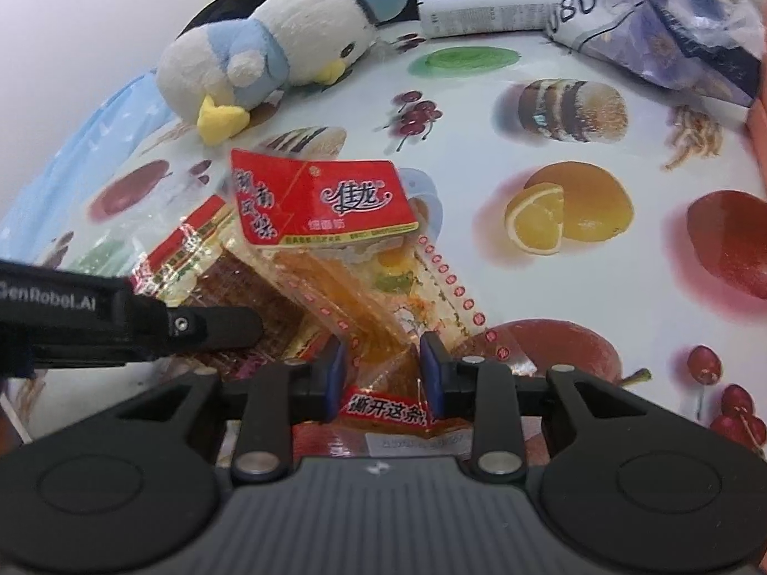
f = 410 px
Prompt: Along whichever side is longest, how long is the red packet? In cm, please.
Response: I'd say 7.1cm.

Prompt: I need to know which of the white tube and the red packet is farther from the camera.
Response: The farther one is the white tube.

